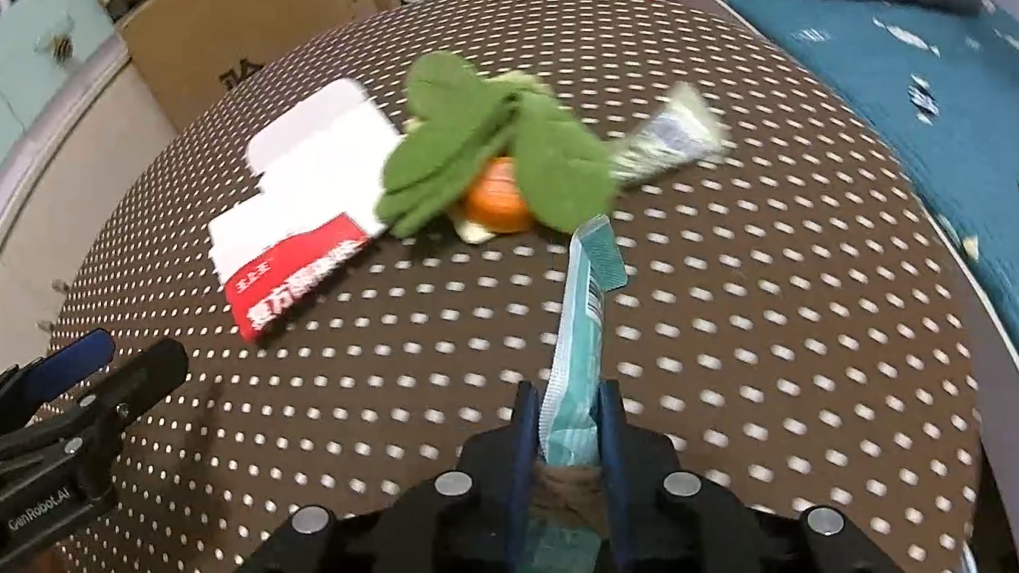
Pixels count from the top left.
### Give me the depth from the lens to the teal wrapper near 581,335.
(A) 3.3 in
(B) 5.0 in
(B)

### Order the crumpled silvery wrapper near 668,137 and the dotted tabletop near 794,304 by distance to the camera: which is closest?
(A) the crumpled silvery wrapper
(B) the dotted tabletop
(B)

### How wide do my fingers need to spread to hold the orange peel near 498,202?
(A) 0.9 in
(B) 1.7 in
(A)

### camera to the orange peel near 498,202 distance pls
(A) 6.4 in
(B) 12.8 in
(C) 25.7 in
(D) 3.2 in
(A)

